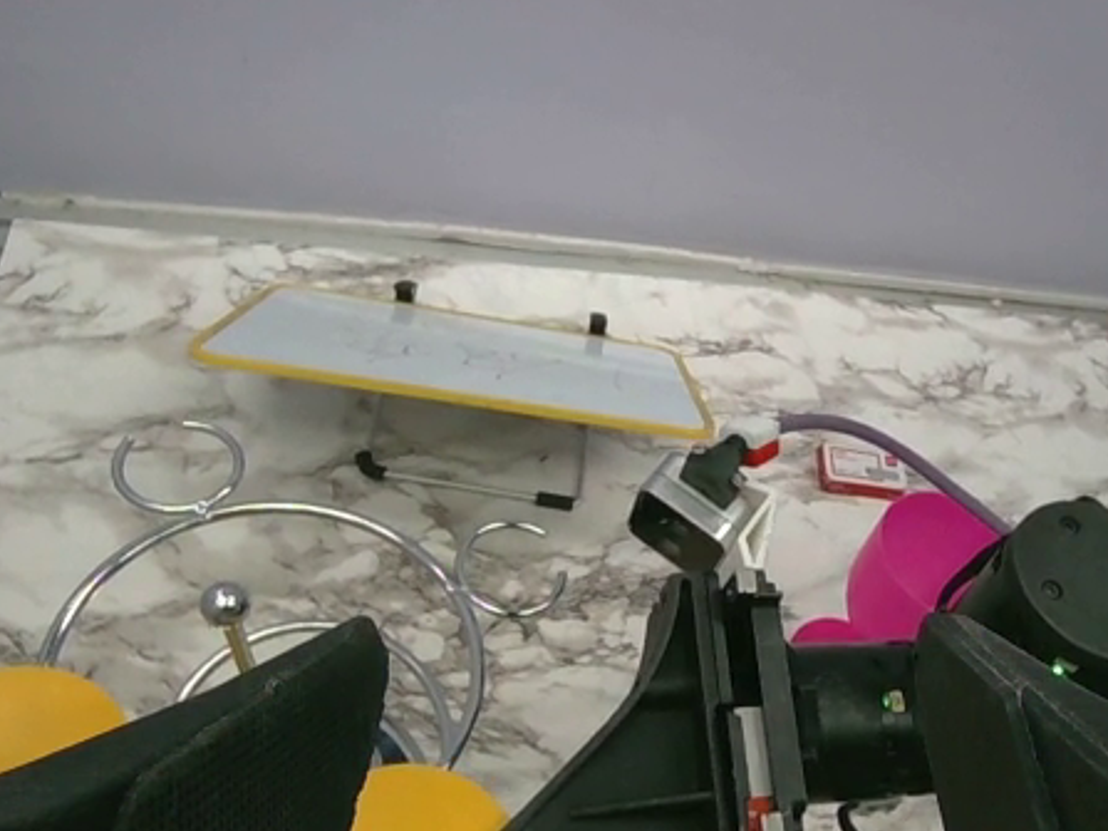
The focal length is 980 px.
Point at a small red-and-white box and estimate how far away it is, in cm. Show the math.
Pixel: (851, 472)
Edge pixels: (819, 465), (907, 478)
Apparent span = √((907 - 819)² + (478 - 465)²) = 89 px
Physical span ≈ 7.4 cm
Depth = focal length × physical span / apparent span = 980 × 7.4 / 89 = 81.5 cm
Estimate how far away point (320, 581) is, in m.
0.615
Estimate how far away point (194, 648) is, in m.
0.572
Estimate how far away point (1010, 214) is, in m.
0.895
